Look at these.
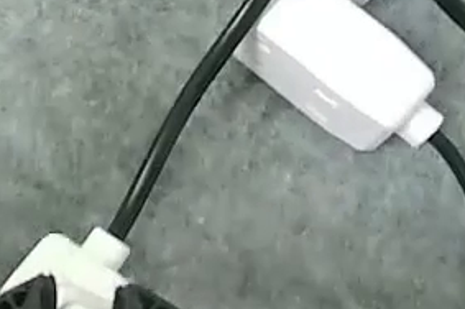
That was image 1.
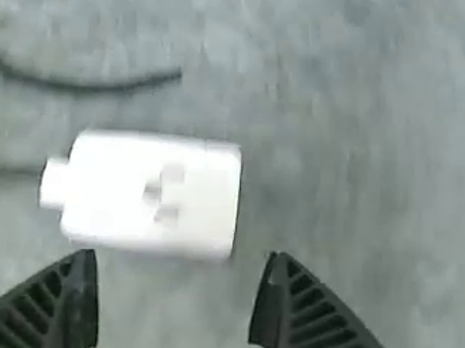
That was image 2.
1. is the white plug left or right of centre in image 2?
Left
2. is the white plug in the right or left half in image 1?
Right
